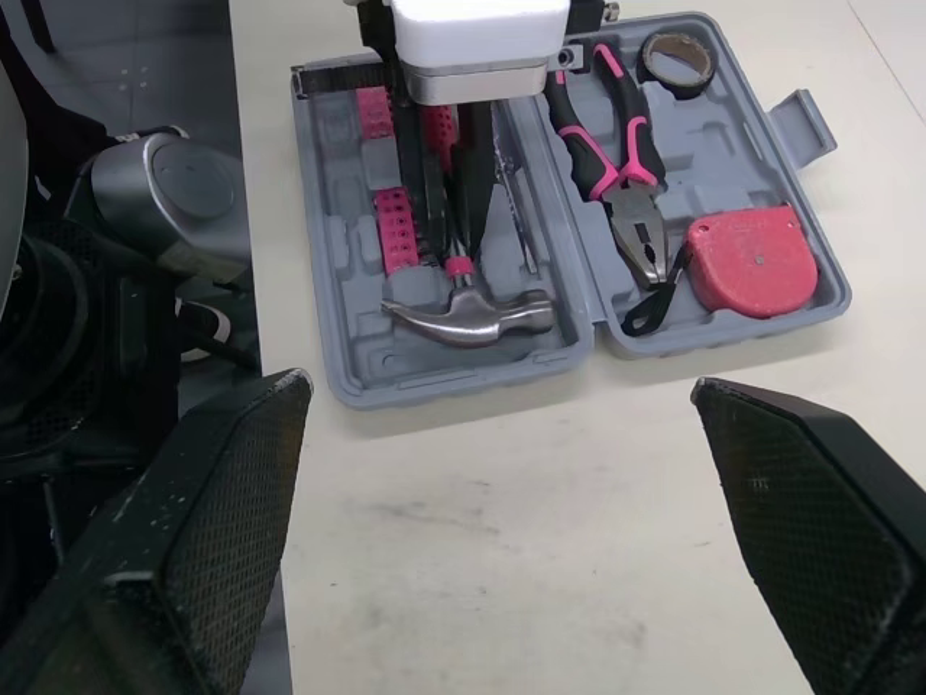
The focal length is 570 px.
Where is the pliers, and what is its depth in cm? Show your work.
Position in the image: (625, 187)
Edges: (576, 182), (658, 152)
Span in pixels = √((658 - 576)² + (182 - 152)²) = 87 px
True span ≈ 4.7 cm
Depth = focal length × true span / span in pixels = 570 × 4.7 / 87 = 30.8 cm
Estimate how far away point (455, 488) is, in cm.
24.7
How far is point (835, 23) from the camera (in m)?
0.349
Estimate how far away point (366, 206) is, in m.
0.284
